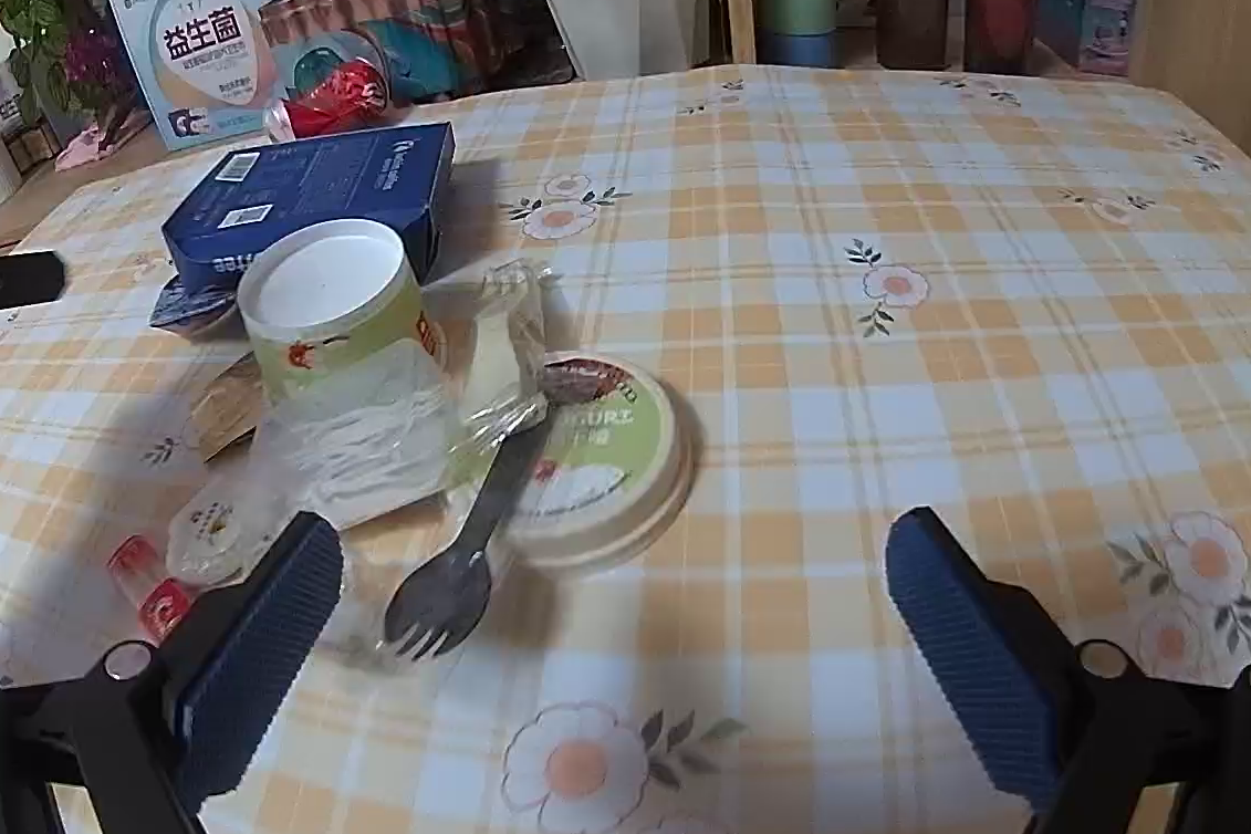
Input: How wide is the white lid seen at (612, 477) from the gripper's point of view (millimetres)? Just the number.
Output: 48
